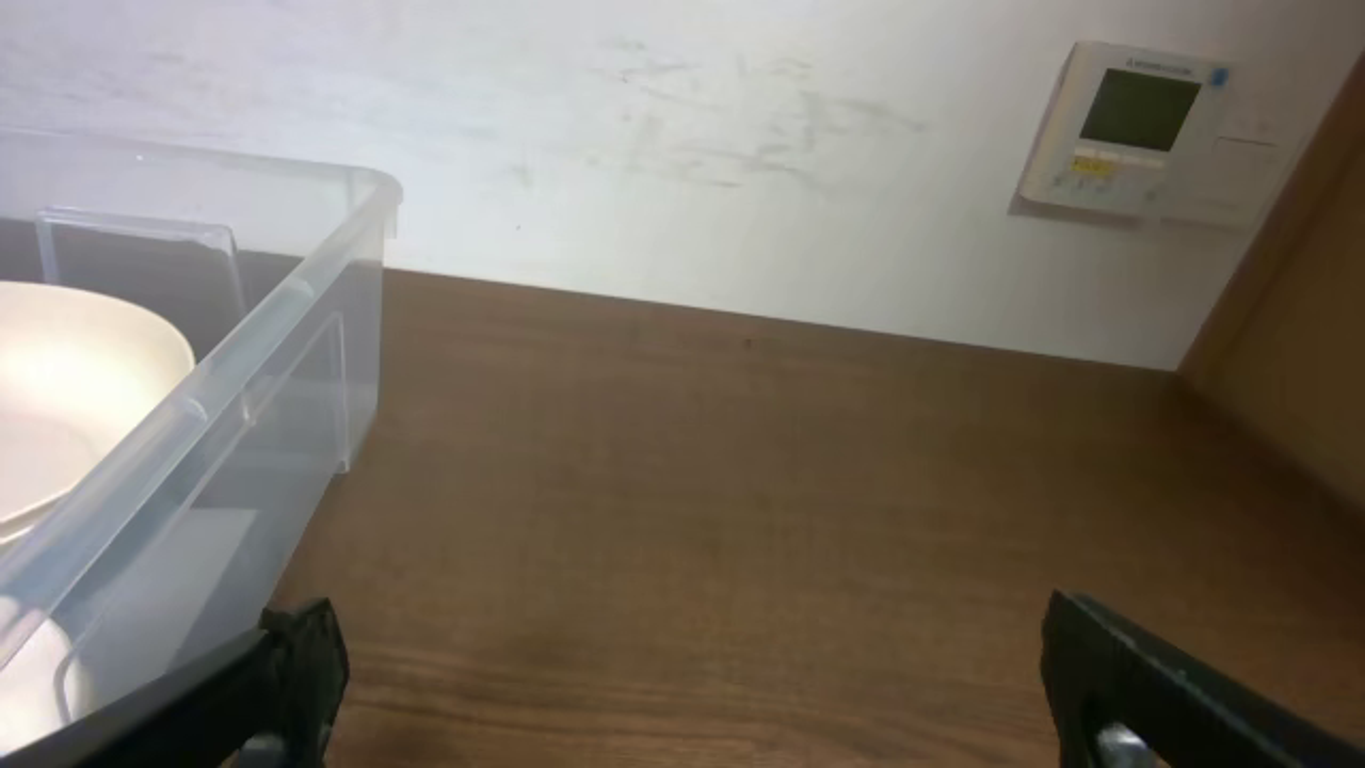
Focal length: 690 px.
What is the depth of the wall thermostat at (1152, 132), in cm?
52.5
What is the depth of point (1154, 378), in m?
0.65
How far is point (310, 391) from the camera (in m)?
0.29
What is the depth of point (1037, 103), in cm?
54.0
